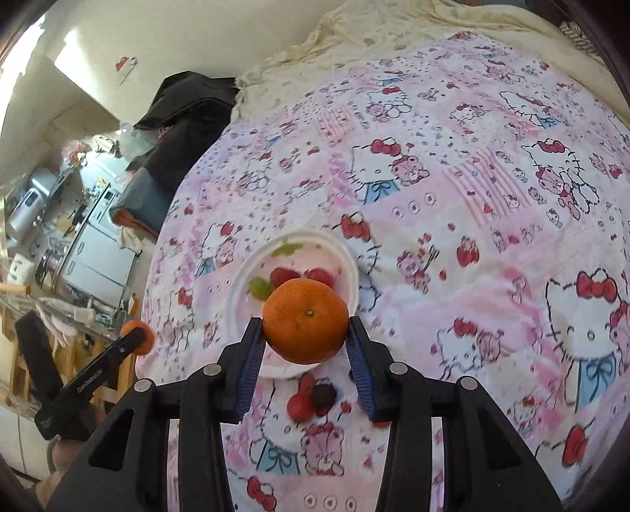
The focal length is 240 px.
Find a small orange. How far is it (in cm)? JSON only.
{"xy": [305, 317], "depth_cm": 10.5}
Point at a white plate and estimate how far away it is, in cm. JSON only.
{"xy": [322, 251], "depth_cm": 31.6}
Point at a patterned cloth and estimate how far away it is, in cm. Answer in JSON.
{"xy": [471, 177], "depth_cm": 22.5}
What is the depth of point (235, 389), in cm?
6.9
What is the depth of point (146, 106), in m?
1.132
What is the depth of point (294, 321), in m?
0.106
